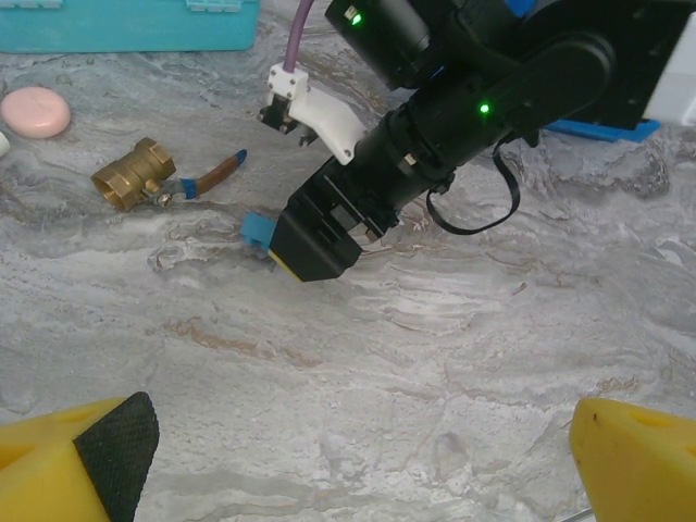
### how much do we translate the arm in the plane perpendicular to the gripper's axis to target the pink disc
(in mm) A rough figure will do. Just the number. Use signs: + is left and up.
[+274, +33]

### How far to the side of the end effector does the brass fitting lie? (in mm) A rough figure will do. Just the number. Count left as positive.
+182

### How much farther forward along the gripper's pointing direction is the pink disc than the fingertips? (in mm) A rough figure will do. Just the number.
305

### How far does the arm still need to advance before the fingertips are even with the brass fitting? (in mm) A rough figure will do. Just the number.
261

